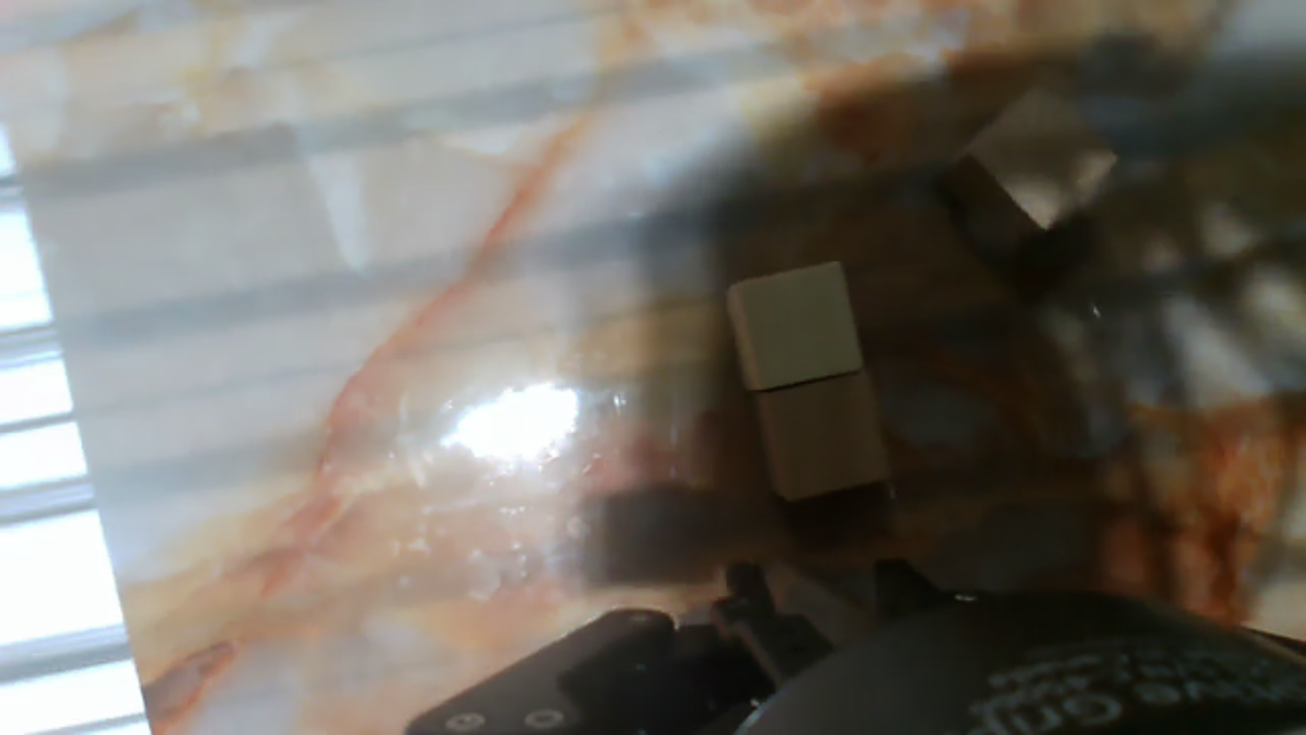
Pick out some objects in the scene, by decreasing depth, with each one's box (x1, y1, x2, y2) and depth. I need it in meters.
1. beige wooden block: [943, 90, 1116, 255], 0.253 m
2. beige wooden block: [755, 372, 890, 500], 0.250 m
3. beige wooden block: [726, 263, 863, 390], 0.249 m

